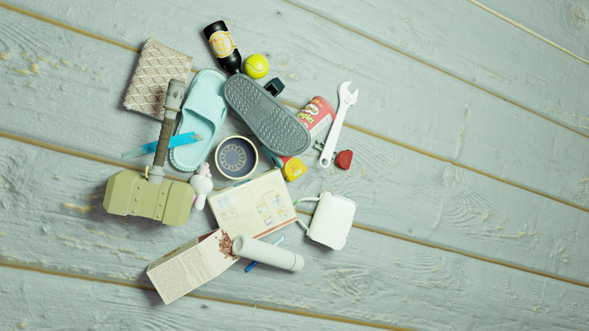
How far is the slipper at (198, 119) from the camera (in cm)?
107.2
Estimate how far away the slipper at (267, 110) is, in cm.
109.1
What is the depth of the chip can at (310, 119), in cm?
115.6
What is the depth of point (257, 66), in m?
1.09
